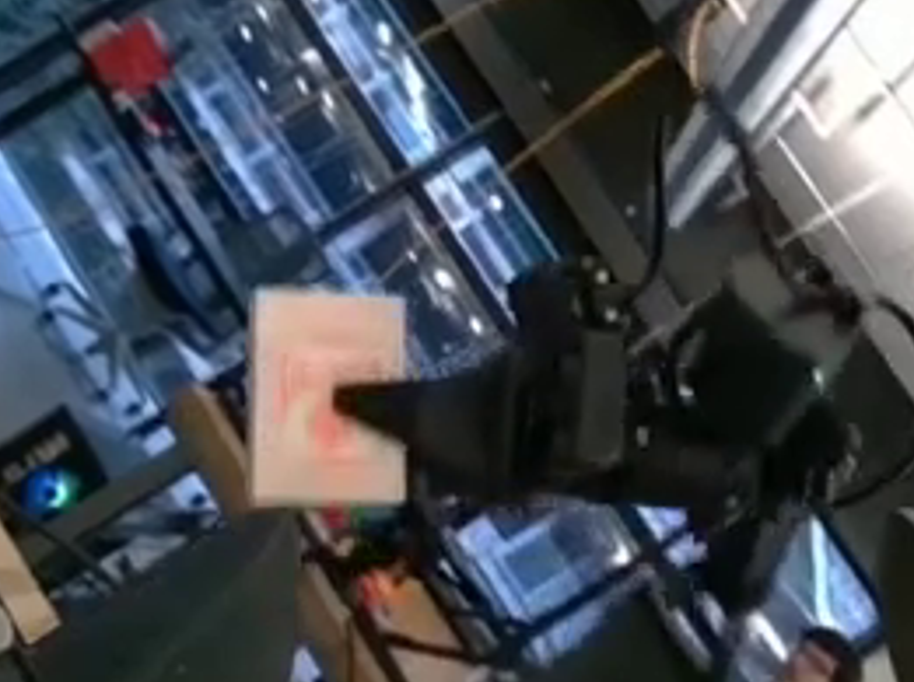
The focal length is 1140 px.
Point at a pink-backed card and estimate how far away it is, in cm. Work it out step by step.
Location: (323, 337)
Endpoints: (327, 295), (327, 505)
Size in pixels = 505 - 295 = 210 px
Real size ≈ 9.3 cm
Depth = focal length * real size / size in pixels = 1140 * 9.3 / 210 = 50.5 cm
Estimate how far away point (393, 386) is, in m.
0.501
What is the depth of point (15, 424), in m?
3.390
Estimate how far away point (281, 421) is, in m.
0.498
